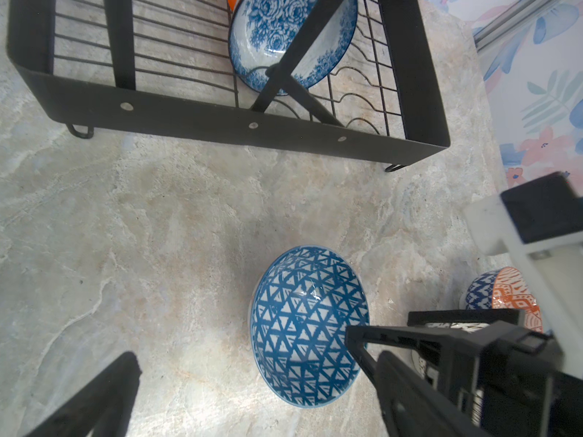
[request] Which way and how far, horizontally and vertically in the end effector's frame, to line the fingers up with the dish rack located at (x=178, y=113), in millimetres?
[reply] left: 57 mm and up: 75 mm
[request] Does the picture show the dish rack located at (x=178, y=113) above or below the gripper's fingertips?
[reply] above
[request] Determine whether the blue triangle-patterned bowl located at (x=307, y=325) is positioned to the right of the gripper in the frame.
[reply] yes
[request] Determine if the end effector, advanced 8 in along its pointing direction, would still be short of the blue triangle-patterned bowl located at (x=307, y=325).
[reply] no
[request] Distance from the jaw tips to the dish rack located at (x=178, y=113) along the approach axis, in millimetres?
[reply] 139 mm
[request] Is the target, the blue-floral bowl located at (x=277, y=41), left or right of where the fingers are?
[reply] right
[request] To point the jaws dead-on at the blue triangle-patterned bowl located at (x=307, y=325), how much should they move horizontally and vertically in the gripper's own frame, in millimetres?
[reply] right: 52 mm and down: 107 mm
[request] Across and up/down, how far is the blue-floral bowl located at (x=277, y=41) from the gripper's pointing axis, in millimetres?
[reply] right: 25 mm and up: 136 mm
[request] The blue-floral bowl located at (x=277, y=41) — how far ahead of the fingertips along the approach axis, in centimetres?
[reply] 26.2 cm
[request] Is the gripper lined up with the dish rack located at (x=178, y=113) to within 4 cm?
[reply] no
